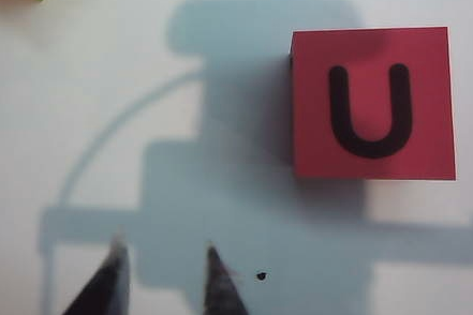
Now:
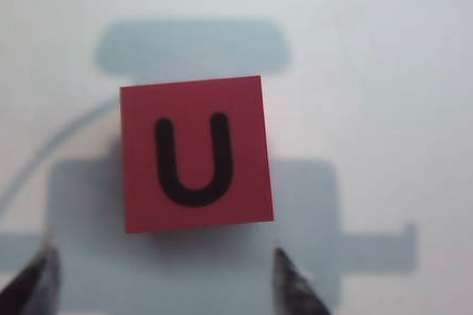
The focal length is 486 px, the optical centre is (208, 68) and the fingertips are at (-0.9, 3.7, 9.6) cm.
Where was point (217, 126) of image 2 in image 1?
[396, 78]
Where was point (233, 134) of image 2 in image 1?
[414, 87]
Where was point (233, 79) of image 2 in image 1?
[416, 29]
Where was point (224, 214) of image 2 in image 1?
[402, 168]
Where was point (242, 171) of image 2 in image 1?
[423, 126]
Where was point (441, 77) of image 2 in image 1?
out of view
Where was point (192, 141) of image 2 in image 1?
[369, 92]
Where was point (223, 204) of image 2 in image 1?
[401, 157]
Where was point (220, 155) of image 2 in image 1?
[398, 108]
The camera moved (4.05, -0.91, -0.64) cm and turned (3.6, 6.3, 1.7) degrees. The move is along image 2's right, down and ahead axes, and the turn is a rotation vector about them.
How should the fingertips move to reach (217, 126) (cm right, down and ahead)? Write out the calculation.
Match in image 1: (396, 78)
Lens distortion: small
Corrected for the turn = (396, 78) rotated by (-3.6, -6.3, -1.7) degrees = (338, 103)
Parallax in x = 338 - 217 = 121 px
Pixels from centre = 338 - 208 = 130 px
Depth = (focal length * move right - pixels from centre * move ahead) / parallax = (486 * 4.05 - 130 * (-0.64)) / 121 = (1968.3 - (-83.2)) / 121 = 2051.5 / 121 = 17.0 cm
Right of the camera = (x - centre x) * depth / focal length = (217 - 208) * 17.0 / 486 = 0.3 cm
Down from the camera = (y - centre y) * depth / focal length = (126 - 68) * 17.0 / 486 = 2.0 cm
Offset = (right, down, depth) - fingertips = (0.3, 2.0, 17.0) - (-0.9, 3.7, 9.6) = (1.2, -1.7, 7.4) cm
Is that point where the fingertips would close? no
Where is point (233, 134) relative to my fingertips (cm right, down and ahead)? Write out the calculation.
Match in image 1: (414, 87)
Lens distortion: small
Corrected for the turn = (414, 87) rotated by (-3.6, -6.3, -1.7) degrees = (355, 111)
Parallax in x = 355 - 233 = 122 px
Pixels from centre = 355 - 208 = 147 px
Depth = (focal length * move right - pixels from centre * move ahead) / parallax = (486 * 4.05 - 147 * (-0.64)) / 122 = (1968.3 - (-94.08)) / 122 = 2062.38 / 122 = 16.9 cm
Right of the camera = (x - centre x) * depth / focal length = (233 - 208) * 16.9 / 486 = 0.9 cm
Down from the camera = (y - centre y) * depth / focal length = (134 - 68) * 16.9 / 486 = 2.3 cm
Offset = (right, down, depth) - fingertips = (0.9, 2.3, 16.9) - (-0.9, 3.7, 9.6) = (1.8, -1.4, 7.3) cm
Is that point where the fingertips would close? no
